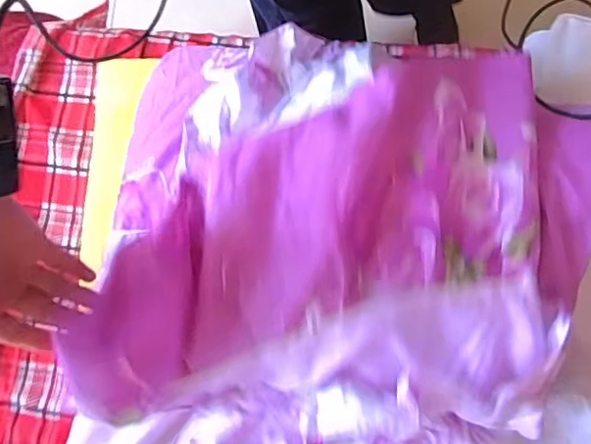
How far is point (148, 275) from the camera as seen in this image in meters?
0.495

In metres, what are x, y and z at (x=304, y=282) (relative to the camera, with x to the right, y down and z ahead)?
(0.010, 0.050, 0.499)

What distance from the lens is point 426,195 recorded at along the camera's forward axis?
50.7 centimetres

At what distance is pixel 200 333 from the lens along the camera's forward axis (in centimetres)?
54.4

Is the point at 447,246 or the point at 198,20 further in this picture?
the point at 198,20

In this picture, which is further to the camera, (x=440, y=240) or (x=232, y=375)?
(x=232, y=375)

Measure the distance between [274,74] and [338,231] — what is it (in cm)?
20.7

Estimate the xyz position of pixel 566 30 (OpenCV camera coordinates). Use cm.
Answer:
(34.3, -24.0, 65.4)

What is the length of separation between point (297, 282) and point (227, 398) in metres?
0.181

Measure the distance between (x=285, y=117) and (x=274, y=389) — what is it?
0.931ft

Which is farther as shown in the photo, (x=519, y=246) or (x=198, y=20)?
(x=198, y=20)

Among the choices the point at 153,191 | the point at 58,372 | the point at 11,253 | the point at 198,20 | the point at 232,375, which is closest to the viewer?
the point at 11,253

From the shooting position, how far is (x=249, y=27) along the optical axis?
3.871 ft

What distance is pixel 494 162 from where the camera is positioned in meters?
0.533

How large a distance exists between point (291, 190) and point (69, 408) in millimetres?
442

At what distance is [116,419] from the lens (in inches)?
22.26

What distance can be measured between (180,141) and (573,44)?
1.613 feet

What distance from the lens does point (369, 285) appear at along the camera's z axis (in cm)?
51.5

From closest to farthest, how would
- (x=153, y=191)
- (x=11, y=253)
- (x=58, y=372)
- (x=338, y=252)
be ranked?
(x=11, y=253) → (x=338, y=252) → (x=153, y=191) → (x=58, y=372)

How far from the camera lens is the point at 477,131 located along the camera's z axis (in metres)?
0.542

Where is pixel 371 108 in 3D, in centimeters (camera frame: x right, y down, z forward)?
(6.9, -10.2, 48.8)

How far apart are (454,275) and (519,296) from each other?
0.065 metres

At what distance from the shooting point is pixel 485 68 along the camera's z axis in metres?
0.539
